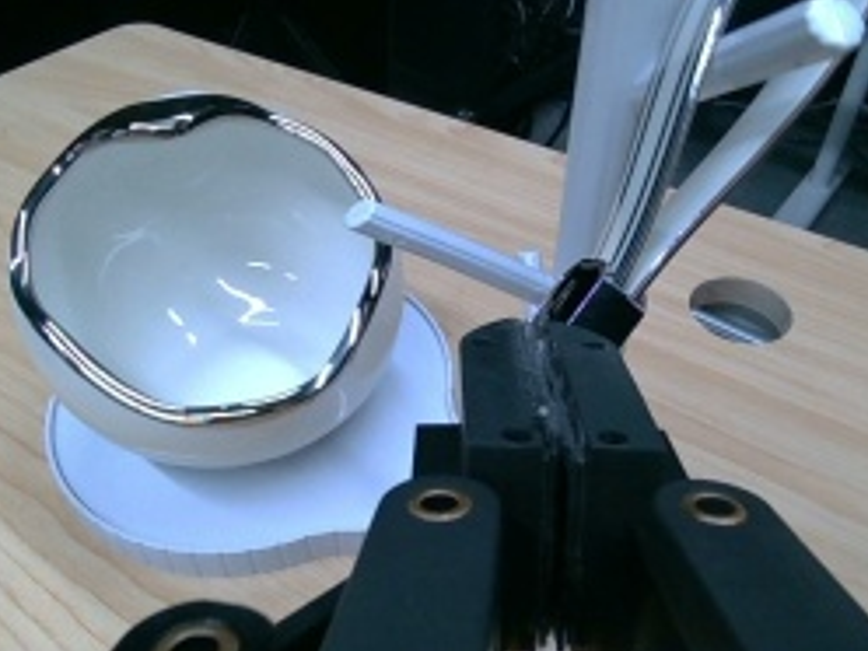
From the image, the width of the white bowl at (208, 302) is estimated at 12 centimetres.
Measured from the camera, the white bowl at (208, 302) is 32 centimetres away.
